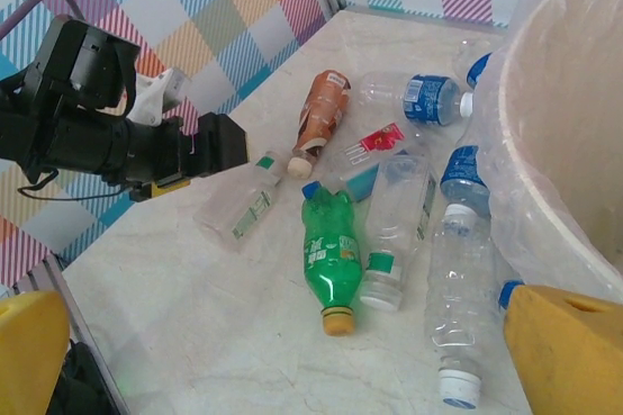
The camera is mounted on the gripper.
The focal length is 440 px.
- closest to end effector among the green bottle @ (328, 252) and the bin @ (577, 123): the bin
